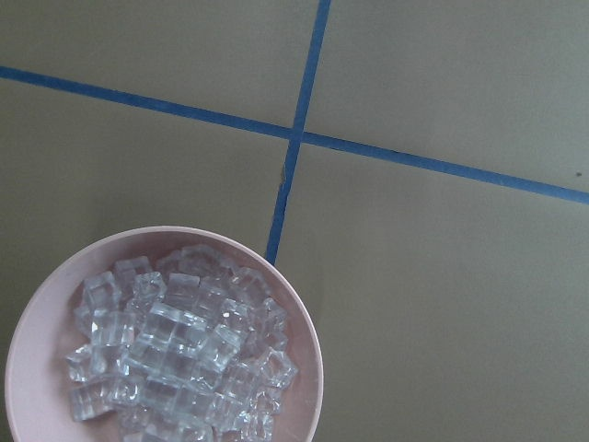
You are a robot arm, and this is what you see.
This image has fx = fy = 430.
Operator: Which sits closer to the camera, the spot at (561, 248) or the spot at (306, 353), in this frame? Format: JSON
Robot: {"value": "spot at (306, 353)"}
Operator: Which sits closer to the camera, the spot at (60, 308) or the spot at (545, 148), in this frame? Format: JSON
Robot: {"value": "spot at (60, 308)"}
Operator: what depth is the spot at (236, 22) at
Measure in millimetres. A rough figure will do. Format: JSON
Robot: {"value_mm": 380}
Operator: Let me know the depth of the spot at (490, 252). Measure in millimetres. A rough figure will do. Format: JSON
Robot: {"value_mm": 388}
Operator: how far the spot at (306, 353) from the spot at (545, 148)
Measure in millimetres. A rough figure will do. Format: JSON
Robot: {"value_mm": 289}
